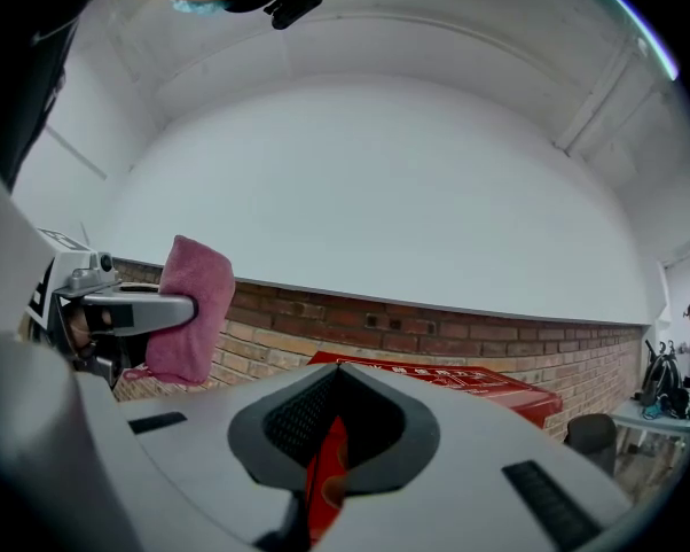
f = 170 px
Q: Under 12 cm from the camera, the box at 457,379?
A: No.
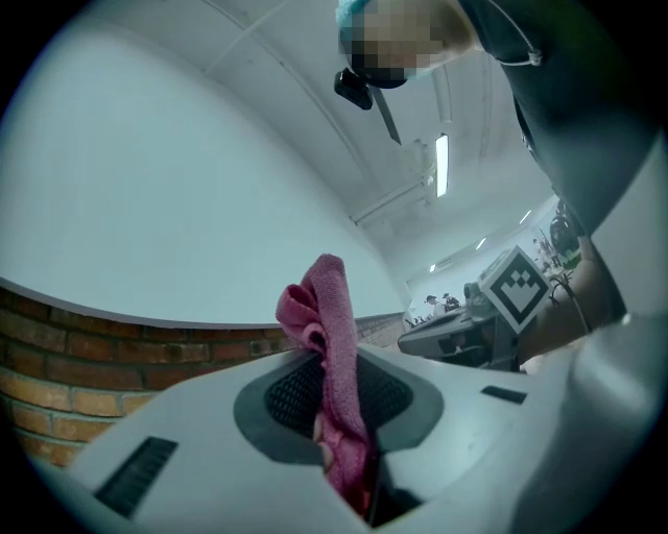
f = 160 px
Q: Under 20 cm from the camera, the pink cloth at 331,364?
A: Yes.
